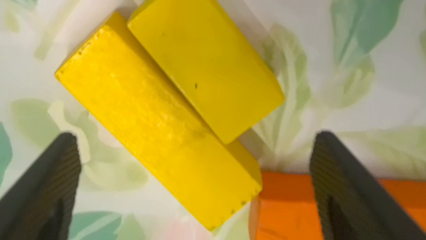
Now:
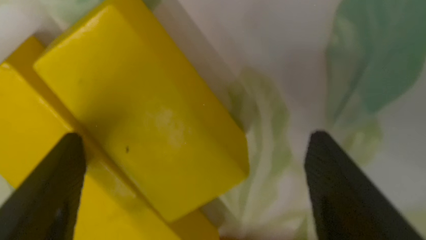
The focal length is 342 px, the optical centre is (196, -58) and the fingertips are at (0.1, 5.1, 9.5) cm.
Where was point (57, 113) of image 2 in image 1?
[143, 62]
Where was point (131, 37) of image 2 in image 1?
out of view
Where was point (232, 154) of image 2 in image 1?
[271, 84]
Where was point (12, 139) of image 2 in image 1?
[107, 86]
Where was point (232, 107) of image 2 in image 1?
[265, 56]
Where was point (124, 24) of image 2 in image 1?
out of view
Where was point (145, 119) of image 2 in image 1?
[210, 59]
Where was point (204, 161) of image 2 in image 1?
[252, 92]
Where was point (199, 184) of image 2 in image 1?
[249, 110]
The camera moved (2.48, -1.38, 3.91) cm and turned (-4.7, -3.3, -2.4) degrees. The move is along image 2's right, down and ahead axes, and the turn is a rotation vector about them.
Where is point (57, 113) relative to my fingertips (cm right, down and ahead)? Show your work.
In image 1: (143, 62)
Lens distortion: small
Without the rotation = (143, 62) rotated by (4.7, 3.3, 2.4) degrees = (160, 29)
Shift in x = 160 - 57 = 103 px
Pixels from centre = 160 - 196 = -36 px
Depth = (focal length · move right - pixels from centre · move ahead) / shift = (342 · 2.48 - (-36) · 3.91) / 103 = (848.16 - (-140.76)) / 103 = 988.92 / 103 = 9.6 cm
Right of the camera ≈ -3.9 cm
Down from the camera ≈ 4.5 cm
Offset = (right, down, depth) - fingertips = (-3.9, 4.5, 9.6) - (0.1, 5.1, 9.5) = (-4.0, -0.6, 0.1) cm
Between the fingers? maybe
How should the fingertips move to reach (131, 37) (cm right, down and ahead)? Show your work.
In image 1: out of view, so can't triangulate
Depth by eye ≈ 8.9 cm
Right of the camera ≈ -1.7 cm
Down from the camera ≈ 2.3 cm
Offset = (right, down, depth) - fingertips = (-1.7, 2.3, 8.9) - (0.1, 5.1, 9.5) = (-1.8, -2.8, -0.6) cm
Between the fingers? no
